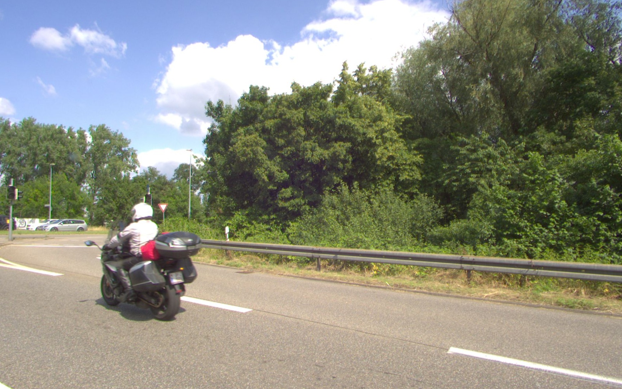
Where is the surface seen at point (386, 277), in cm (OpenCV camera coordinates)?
(194, 207, 936)

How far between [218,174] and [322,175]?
13.1 metres

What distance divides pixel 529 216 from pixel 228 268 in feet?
30.4

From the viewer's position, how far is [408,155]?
24.1 m

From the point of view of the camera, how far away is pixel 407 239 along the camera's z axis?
56.5ft

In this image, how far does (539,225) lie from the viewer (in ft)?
34.4

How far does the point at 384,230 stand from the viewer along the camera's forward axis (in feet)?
55.8

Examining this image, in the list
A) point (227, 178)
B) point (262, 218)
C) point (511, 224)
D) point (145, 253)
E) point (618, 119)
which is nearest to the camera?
point (145, 253)

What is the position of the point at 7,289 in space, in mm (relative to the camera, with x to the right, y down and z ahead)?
(-6033, 1801, 6911)

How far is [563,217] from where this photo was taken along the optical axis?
1055 centimetres

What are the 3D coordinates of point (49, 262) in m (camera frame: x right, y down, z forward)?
(-8.09, 2.01, 10.87)

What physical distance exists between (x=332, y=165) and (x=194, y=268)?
19071 mm

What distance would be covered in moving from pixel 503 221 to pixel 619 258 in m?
3.23

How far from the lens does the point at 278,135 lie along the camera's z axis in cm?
2349

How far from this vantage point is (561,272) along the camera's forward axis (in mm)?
7169

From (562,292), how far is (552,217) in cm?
363

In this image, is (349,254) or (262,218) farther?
(262,218)

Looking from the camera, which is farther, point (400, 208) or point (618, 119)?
point (400, 208)

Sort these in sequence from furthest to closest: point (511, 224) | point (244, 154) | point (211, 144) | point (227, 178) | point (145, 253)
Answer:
point (211, 144) > point (227, 178) > point (244, 154) > point (511, 224) > point (145, 253)

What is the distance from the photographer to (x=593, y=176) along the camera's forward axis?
1130cm

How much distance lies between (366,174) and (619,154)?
1517 cm

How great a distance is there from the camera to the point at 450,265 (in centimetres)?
826
